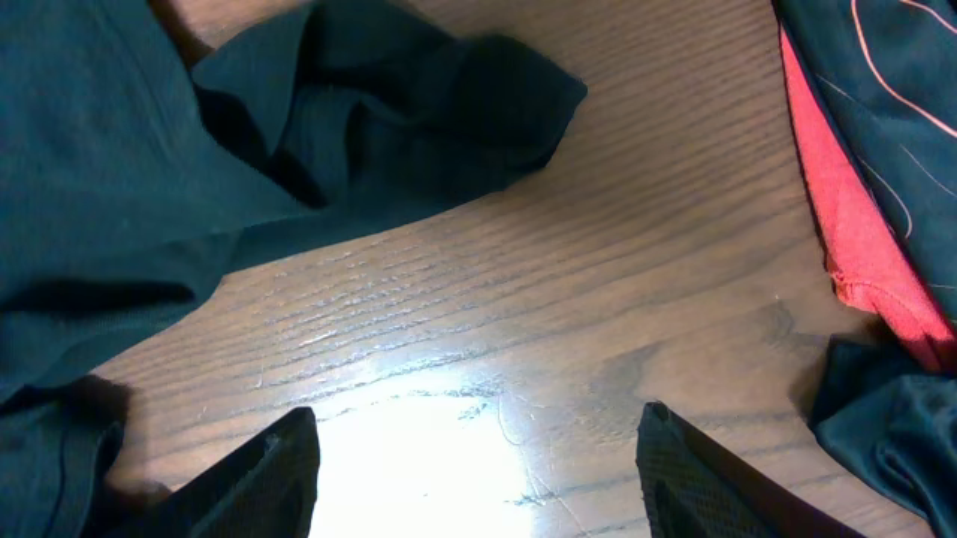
Q: Going by the picture, should the dark cloth at pixel (x=882, y=423) be shifted right or left to make it more off-centre?
A: right
Q: Is less or more of the fabric at pixel (x=878, y=286) found on the photo's left half than on its right half?
A: less
